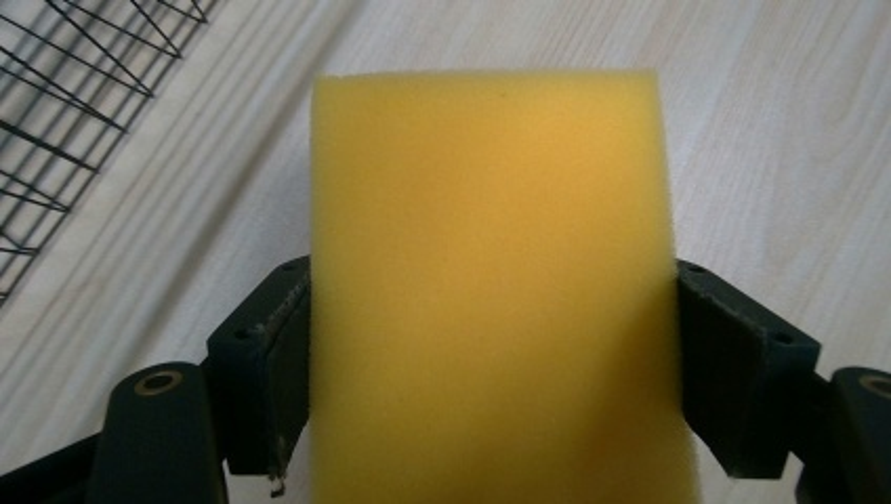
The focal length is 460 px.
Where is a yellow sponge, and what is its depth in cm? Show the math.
Pixel: (496, 385)
Edges: (314, 287), (673, 287)
Size in pixels = 673 - 314 = 359 px
Real size ~ 6.4 cm
Depth = focal length * real size / size in pixels = 460 * 6.4 / 359 = 8.2 cm
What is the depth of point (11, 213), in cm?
12.4
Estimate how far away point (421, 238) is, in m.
0.079
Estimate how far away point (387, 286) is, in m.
0.079
